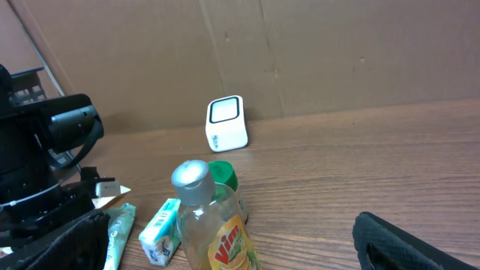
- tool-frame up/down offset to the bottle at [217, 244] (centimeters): down 9.2
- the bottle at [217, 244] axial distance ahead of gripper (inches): 2.7
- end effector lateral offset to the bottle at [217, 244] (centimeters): left 1.7
